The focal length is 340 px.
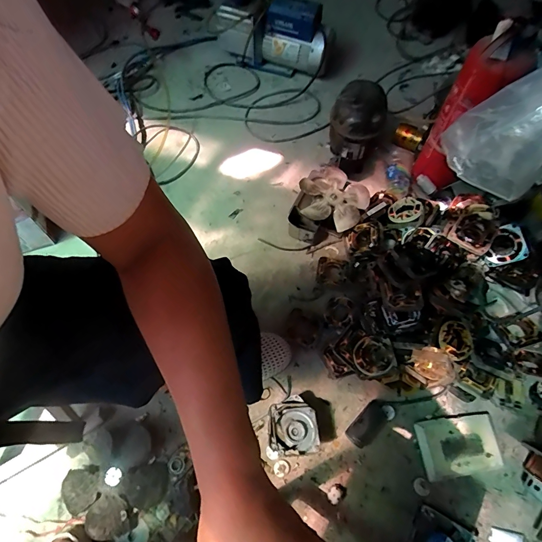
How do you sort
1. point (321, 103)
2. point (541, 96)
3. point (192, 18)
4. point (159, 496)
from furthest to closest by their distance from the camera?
point (192, 18), point (321, 103), point (159, 496), point (541, 96)

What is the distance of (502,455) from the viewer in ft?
2.27

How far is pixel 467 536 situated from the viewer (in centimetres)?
62.5

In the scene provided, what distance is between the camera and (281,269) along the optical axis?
895 millimetres

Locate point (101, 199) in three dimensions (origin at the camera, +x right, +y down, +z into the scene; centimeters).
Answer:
(-11.1, -4.7, 22.7)

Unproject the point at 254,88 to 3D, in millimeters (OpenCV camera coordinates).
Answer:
(-58, -625, 1179)

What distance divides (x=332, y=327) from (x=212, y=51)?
1.03 metres

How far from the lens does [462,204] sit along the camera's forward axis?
0.86 m

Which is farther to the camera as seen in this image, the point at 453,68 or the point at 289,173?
the point at 453,68

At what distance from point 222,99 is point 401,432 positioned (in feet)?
3.62

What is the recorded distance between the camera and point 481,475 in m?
0.67

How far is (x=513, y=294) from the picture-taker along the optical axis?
828 millimetres

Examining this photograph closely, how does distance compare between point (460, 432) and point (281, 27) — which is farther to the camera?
point (281, 27)

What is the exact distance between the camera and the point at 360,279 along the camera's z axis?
0.82 metres

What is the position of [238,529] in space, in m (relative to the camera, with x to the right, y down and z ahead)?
(-0.023, 0.184, 0.245)

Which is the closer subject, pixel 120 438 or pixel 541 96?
pixel 541 96

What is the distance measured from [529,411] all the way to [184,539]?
72.5 centimetres

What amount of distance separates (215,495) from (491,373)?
631 mm

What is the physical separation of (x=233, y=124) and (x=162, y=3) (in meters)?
0.71

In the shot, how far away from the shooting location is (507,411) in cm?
72.5

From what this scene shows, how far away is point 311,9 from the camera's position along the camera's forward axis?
3.174 ft

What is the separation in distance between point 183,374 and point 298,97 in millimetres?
1080

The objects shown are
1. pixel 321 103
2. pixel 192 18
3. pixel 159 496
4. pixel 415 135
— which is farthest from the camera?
pixel 192 18
